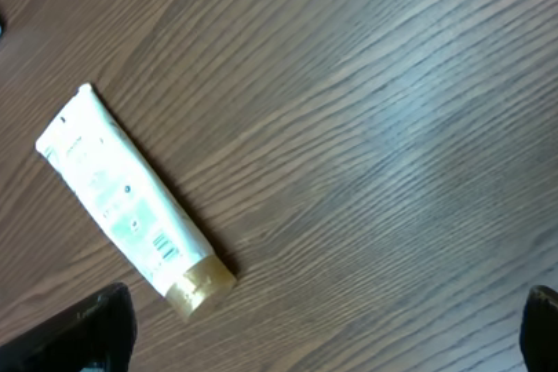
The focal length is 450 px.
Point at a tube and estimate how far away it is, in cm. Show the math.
Location: (86, 146)
Endpoints: (60, 112), (208, 311)
Size in the image = sqrt((208 - 60)**2 + (311 - 112)**2) = 248 px
Physical size ~ 21.2 cm
Distance = focal length * physical size / size in the image = 450 * 21.2 / 248 = 38.5 cm
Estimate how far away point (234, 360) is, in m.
0.365
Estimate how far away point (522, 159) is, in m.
0.279
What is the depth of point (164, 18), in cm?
35.5
